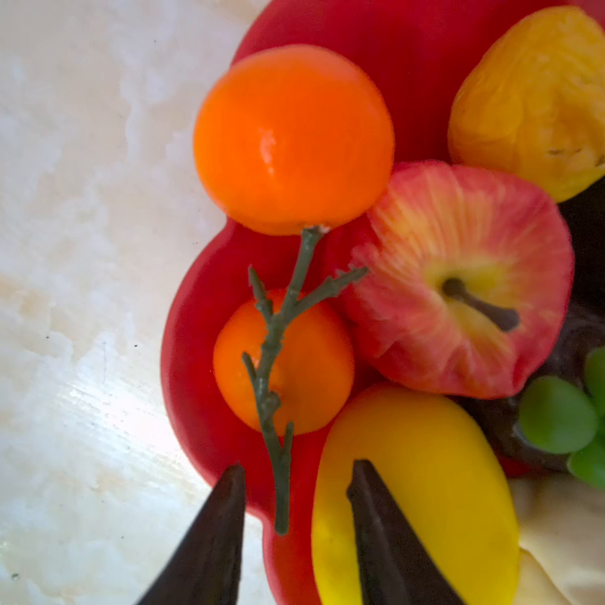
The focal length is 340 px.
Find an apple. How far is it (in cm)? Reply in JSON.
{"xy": [454, 278], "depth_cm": 8.1}
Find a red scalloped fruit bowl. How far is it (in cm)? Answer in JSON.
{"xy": [192, 340], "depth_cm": 10.0}
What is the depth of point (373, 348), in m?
0.091
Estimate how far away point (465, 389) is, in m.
0.091
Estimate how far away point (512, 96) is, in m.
0.099
